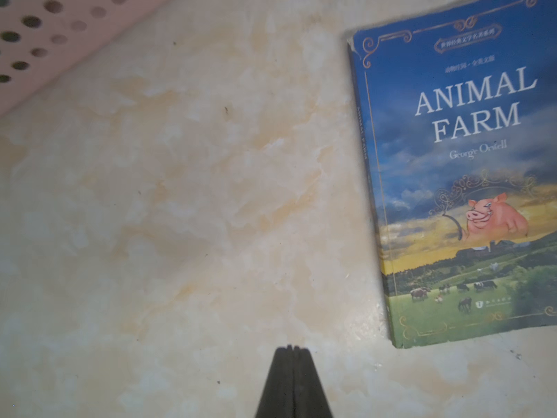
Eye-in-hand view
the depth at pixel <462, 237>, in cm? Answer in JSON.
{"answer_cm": 16.5}

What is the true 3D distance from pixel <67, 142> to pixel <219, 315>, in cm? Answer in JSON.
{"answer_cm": 16.4}

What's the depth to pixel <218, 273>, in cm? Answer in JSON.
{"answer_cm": 17.7}

